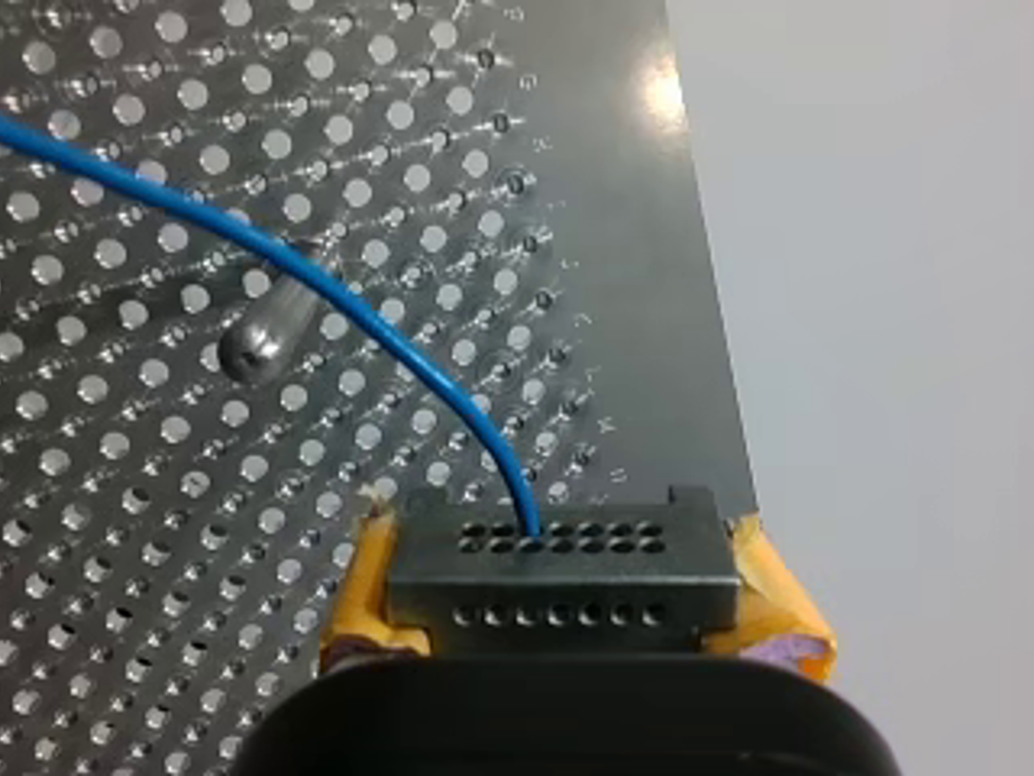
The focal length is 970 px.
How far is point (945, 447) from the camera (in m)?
0.388
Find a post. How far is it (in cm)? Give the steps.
Location: (266, 344)
Edges: (243, 313), (292, 350)
Span in the image = sqrt((292 - 243)^2 + (350 - 313)^2) = 61 px
Real span ≈ 1.1 cm
Distance from the camera = focal length * real span / span in the image = 970 * 1.1 / 61 = 17.5 cm
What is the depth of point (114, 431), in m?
0.325
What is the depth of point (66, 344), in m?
0.316
